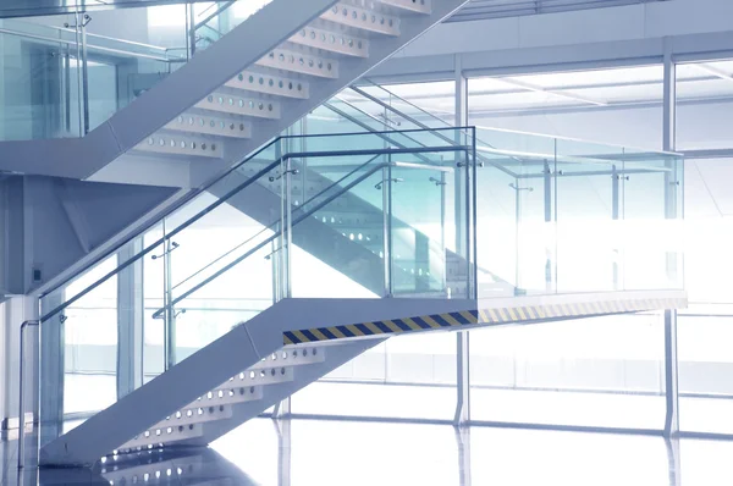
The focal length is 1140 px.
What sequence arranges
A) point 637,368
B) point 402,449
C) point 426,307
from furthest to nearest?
point 637,368, point 402,449, point 426,307

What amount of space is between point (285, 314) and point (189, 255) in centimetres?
100

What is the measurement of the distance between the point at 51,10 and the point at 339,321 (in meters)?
3.31

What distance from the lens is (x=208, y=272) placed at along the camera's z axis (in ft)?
27.0

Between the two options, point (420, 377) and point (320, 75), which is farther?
point (420, 377)

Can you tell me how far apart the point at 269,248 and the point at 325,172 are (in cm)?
67

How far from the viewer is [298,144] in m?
8.65

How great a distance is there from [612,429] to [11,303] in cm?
625

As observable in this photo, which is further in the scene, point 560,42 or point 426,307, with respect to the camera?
point 560,42

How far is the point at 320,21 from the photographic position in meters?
7.87

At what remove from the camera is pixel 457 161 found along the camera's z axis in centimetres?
746

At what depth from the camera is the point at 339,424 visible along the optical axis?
11.6m

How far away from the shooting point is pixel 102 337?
29.2 feet

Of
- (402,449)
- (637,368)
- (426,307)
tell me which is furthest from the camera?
(637,368)

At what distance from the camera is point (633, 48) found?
1116 cm

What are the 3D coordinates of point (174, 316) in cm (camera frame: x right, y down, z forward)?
(-143, 55, 845)

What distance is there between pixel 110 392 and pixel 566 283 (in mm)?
3610

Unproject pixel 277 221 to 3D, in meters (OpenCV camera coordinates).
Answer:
(-0.61, -0.15, 7.83)

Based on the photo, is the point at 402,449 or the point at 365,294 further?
the point at 402,449

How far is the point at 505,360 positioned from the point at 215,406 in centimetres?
429

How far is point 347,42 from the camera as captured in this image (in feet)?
27.4

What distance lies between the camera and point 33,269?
9.71m

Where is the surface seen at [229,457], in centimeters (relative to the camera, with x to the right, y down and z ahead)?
(-115, 179, 949)
